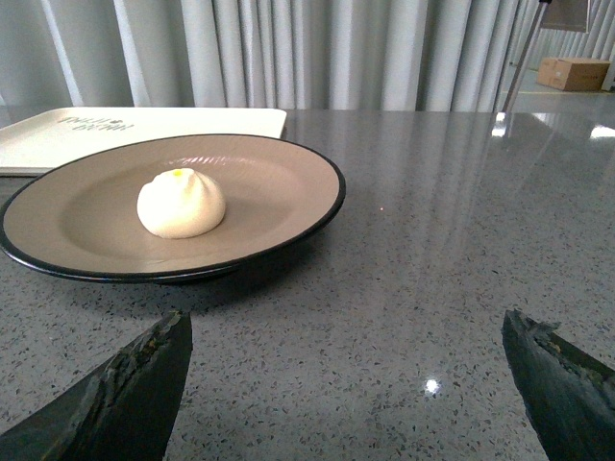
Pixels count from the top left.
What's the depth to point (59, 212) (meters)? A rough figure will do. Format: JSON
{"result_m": 0.25}
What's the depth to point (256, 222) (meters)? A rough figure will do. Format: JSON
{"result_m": 0.28}
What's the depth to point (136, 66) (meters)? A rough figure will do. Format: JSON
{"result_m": 0.64}
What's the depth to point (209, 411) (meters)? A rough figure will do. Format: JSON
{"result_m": 0.17}
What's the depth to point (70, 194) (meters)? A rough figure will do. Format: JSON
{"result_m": 0.27}
